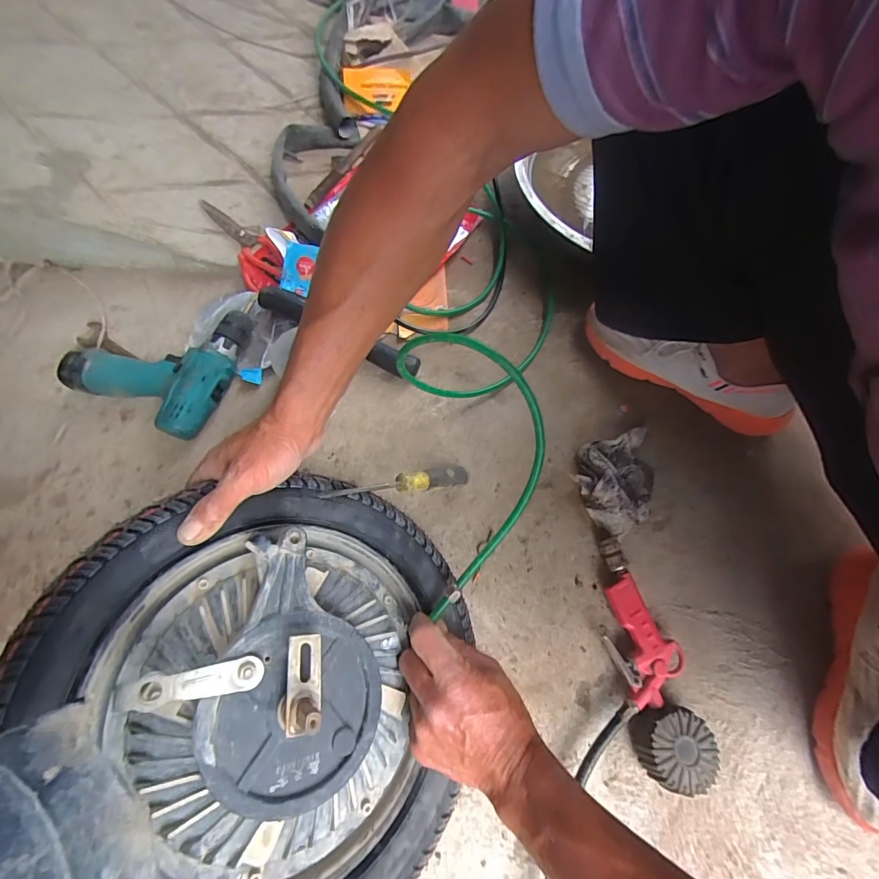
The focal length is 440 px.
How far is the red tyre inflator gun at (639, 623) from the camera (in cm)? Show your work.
Edges: (599, 532), (665, 683)
True size ≈ 18.0 cm
Size in pixels = sqrt((665 - 599)^2 + (683 - 532)^2) = 165 px
Depth = focal length * true size / size in pixels = 440 * 18.0 / 165 = 48.0 cm
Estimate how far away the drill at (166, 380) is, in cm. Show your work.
Edges: (56, 375), (252, 327)
True size ≈ 26.8 cm
Size in pixels = sqrt((252 - 56)^2 + (375 - 327)^2) = 202 px
Depth = focal length * true size / size in pixels = 440 * 26.8 / 202 = 58.4 cm
